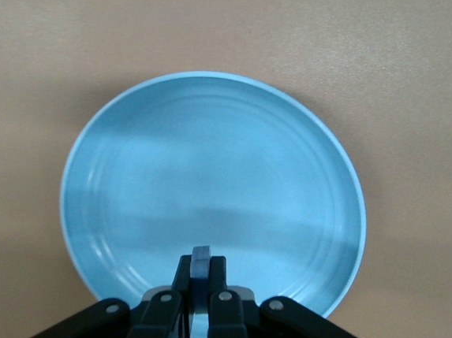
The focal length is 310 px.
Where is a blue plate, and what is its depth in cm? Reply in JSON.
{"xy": [199, 158], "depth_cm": 20.5}
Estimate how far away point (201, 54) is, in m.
0.193
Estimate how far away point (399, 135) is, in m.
0.189
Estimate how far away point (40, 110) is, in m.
0.215
